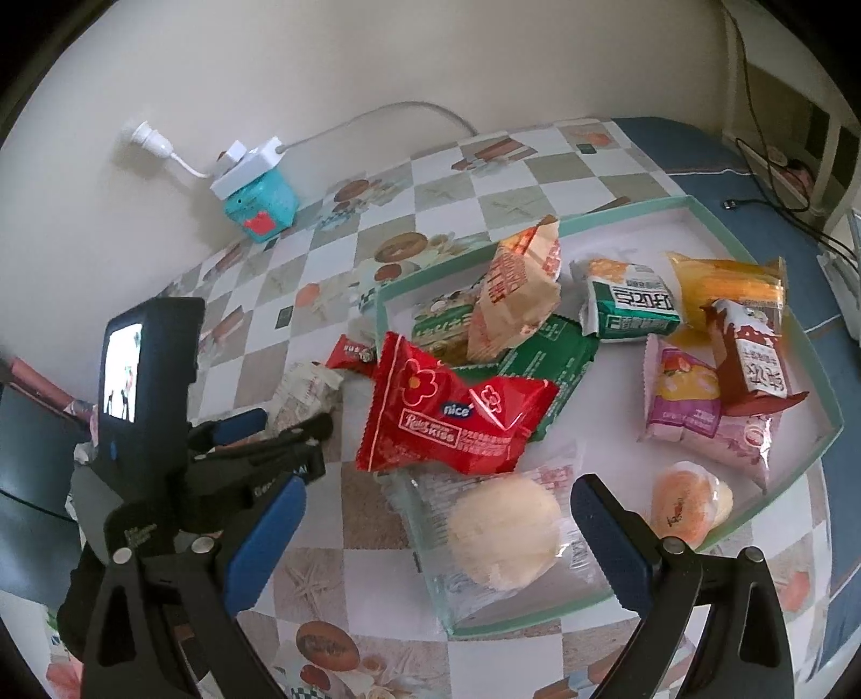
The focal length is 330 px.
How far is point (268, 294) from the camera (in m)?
0.339
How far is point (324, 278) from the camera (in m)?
0.315
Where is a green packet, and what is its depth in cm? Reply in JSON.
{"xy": [557, 355], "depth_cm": 17.8}
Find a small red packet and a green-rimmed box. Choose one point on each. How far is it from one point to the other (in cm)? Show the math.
Small red packet: at (425, 416), depth ~ 14.2 cm
Green-rimmed box: at (602, 416), depth ~ 18.1 cm
Difference in the image plane ~ 10.4 cm
Depth difference = 18.1 - 14.2 = 3.9 cm
Distance = sqrt(difference in the image plane**2 + depth difference**2) = sqrt(10.4**2 + 3.9**2) = 11.1 cm
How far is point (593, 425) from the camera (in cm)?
18.0
